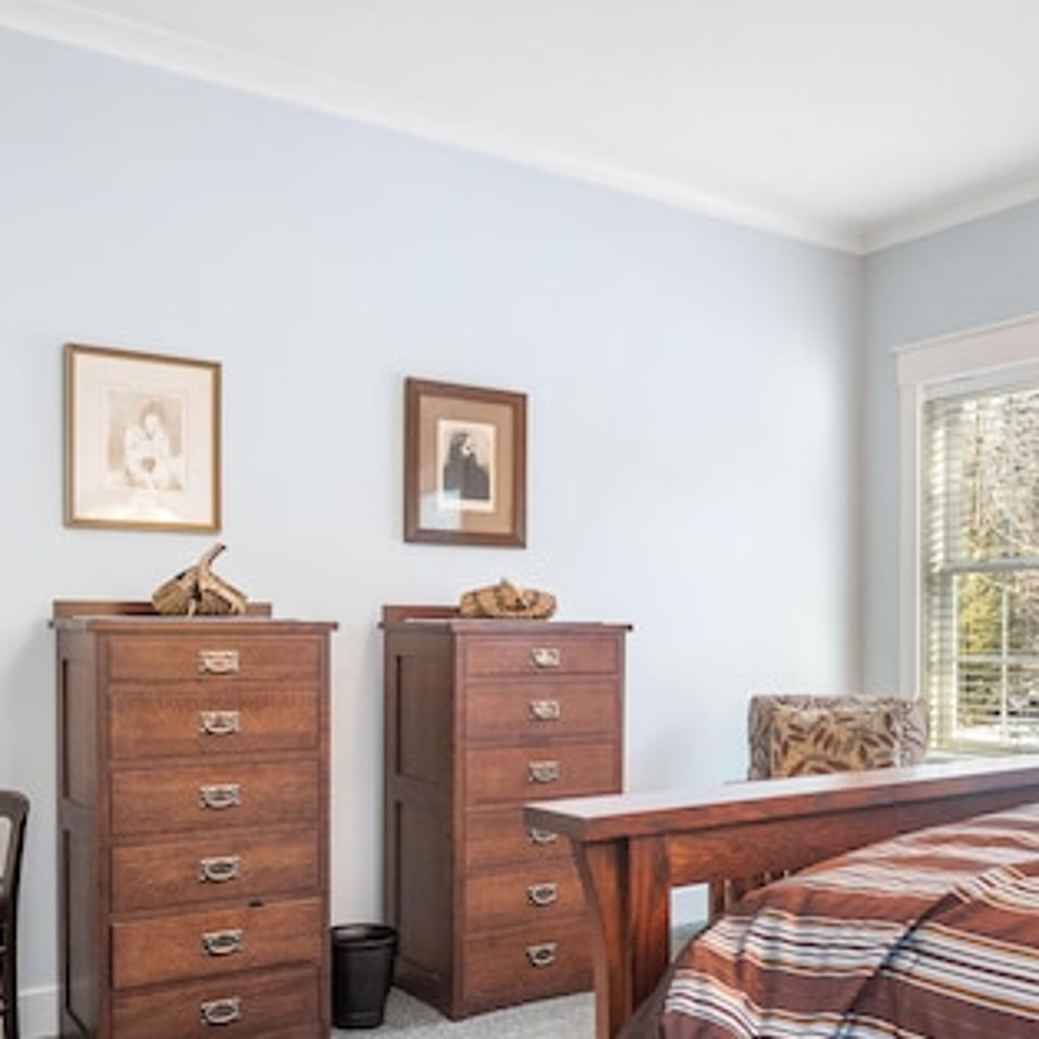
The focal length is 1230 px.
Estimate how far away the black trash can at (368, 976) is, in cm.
331.2
